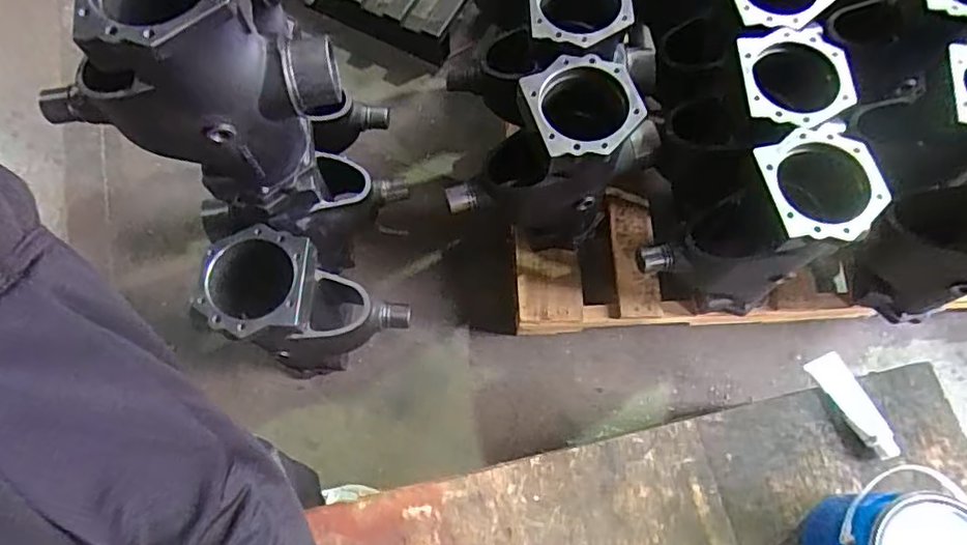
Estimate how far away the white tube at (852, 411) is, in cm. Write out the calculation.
Opposite edges: (818, 356), (898, 457)
Real size ≈ 17.7 cm
Size in pixels = sqrt((898 - 818)^2 + (457 - 356)^2) = 129 px
Focal length ≈ 620 px
Depth = focal length * real size / size in pixels = 620 * 17.7 / 129 = 85.1 cm
